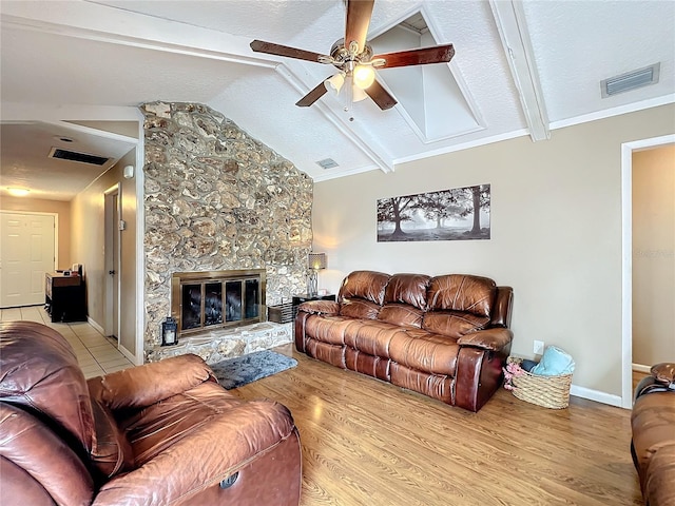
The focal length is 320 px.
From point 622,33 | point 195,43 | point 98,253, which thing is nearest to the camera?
point 622,33

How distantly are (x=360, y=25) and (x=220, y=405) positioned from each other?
83.8 inches

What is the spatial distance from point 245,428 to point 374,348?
6.46 feet

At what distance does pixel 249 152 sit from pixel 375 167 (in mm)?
1721

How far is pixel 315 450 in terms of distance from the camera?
6.70 ft

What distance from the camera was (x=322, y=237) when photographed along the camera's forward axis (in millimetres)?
5105

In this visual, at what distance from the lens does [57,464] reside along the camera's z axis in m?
0.82

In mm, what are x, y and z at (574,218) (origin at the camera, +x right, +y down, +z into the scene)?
(2113, -306, 2871)

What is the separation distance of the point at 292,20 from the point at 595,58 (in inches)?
88.5

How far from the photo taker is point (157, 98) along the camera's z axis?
3.39 m

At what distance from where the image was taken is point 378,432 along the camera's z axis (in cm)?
225

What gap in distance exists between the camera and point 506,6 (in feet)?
6.72

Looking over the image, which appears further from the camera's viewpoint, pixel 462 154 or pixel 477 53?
pixel 462 154

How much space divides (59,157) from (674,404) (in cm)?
579

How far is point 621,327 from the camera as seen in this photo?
2.64 m

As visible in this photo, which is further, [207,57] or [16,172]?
[16,172]

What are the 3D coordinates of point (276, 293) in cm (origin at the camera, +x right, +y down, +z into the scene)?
(-89, 60, 473)

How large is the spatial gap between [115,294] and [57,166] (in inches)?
73.6

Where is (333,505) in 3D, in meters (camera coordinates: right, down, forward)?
(-0.02, 1.27, 1.61)

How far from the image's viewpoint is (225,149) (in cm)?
409

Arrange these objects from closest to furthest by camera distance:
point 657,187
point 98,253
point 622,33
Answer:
point 622,33 < point 657,187 < point 98,253

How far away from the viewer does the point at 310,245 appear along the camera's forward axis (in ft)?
17.3

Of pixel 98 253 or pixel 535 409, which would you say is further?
pixel 98 253
